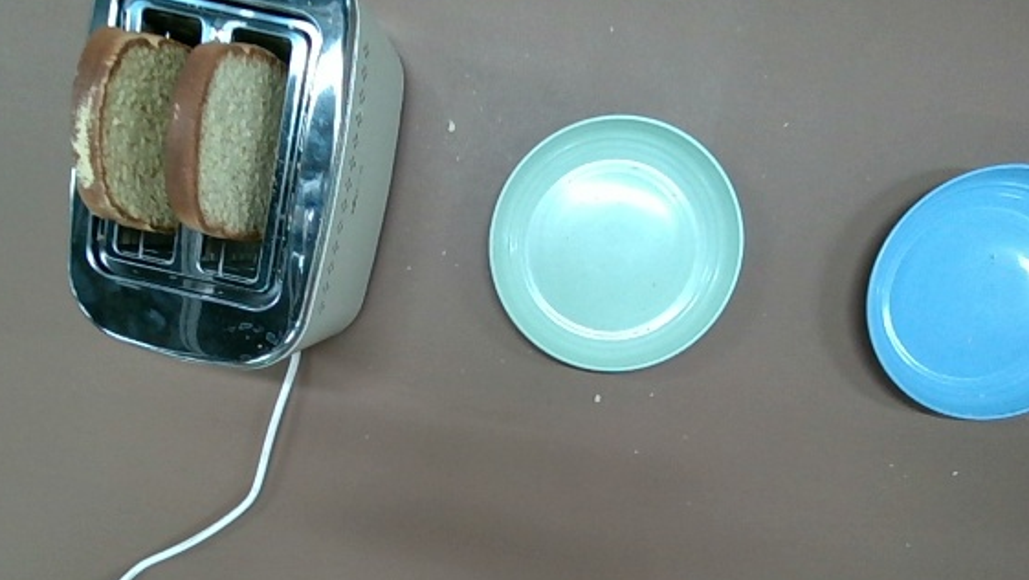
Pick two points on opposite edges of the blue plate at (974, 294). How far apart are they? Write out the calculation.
Real size ≈ 19.2 cm
Edge pixels: (962, 175), (962, 419)
Size in the image = 419 - 175 = 244 px
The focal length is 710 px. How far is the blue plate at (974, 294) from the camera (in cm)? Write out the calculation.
Distance from the camera = focal length × real size / size in the image = 710 × 19.2 / 244 = 55.9 cm
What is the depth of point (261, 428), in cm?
62.8
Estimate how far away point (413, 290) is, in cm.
59.6
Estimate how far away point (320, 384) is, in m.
0.616
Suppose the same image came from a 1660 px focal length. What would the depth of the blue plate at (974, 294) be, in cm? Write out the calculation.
Distance from the camera = focal length × real size / size in the image = 1660 × 19.2 / 244 = 130.6 cm
